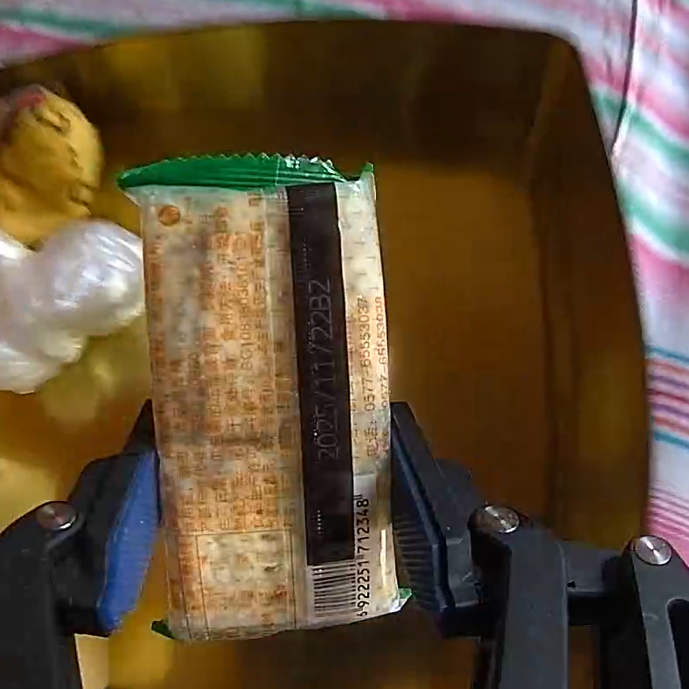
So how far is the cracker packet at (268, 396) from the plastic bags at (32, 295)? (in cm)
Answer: It's about 11.3 centimeters.
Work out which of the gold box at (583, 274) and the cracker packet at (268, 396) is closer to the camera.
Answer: The cracker packet is nearer.
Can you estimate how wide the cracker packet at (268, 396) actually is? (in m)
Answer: It measures about 0.047 meters.
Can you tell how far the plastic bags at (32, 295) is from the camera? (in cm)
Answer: Depth: 17.6 centimeters.
